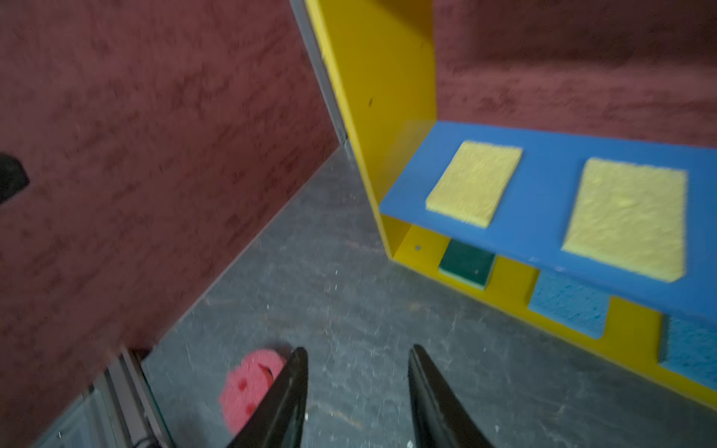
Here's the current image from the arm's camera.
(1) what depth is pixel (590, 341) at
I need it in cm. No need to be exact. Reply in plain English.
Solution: From the viewpoint of this photo, pixel (590, 341) is 31 centimetres away.
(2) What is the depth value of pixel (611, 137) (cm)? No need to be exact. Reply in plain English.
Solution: Seen from the camera, pixel (611, 137) lies at a depth of 41 centimetres.
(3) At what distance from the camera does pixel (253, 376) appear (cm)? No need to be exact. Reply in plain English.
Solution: In this image, the depth of pixel (253, 376) is roughly 37 centimetres.
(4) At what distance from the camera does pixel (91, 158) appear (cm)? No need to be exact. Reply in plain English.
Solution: The depth at pixel (91, 158) is 40 centimetres.
